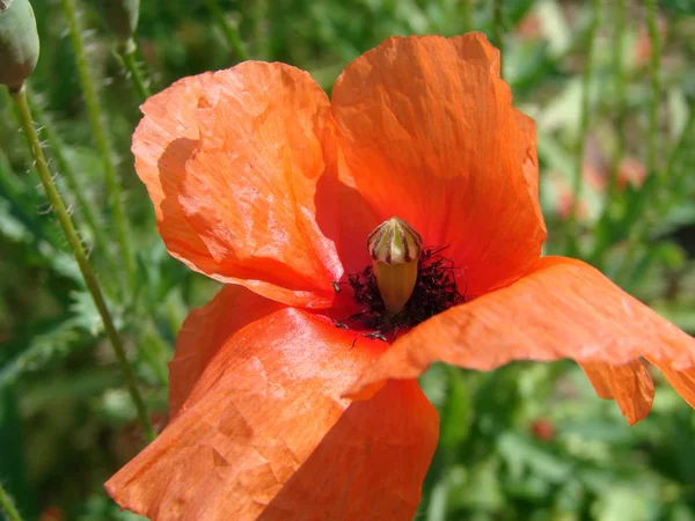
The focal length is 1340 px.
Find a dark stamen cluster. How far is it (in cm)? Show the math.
Pixel: (418, 303)
Opposite edges: (349, 318), (455, 280)
Size in pixels = √((455 − 349)² + (318 − 280)²) = 113 px
Actual size ≈ 1.8 cm
Distance from the camera = focal length × actual size / size in pixels = 1340 × 1.8 / 113 = 21.3 cm
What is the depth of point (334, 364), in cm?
18.5
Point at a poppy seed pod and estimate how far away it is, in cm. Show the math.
Pixel: (395, 261)
Opposite edges: (394, 218), (395, 313)
Size in pixels = √((395 − 394)² + (313 − 218)²) = 95 px
Actual size ≈ 1.4 cm
Distance from the camera = focal length × actual size / size in pixels = 1340 × 1.4 / 95 = 19.7 cm
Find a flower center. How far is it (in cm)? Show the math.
Pixel: (402, 280)
Opposite edges: (383, 338), (414, 228)
Size in pixels = √((414 − 383)² + (338 − 228)²) = 114 px
Actual size ≈ 1.8 cm
Distance from the camera = focal length × actual size / size in pixels = 1340 × 1.8 / 114 = 21.2 cm
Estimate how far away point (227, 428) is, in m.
0.176
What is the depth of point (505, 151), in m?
0.188
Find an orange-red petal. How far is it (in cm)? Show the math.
Pixel: (285, 431)
Opposite edges: (107, 484), (436, 412)
Size in pixels = √((436 − 107)² + (484 − 412)²) = 337 px
Actual size ≈ 4.4 cm
Distance from the camera = focal length × actual size / size in pixels = 1340 × 4.4 / 337 = 17.5 cm
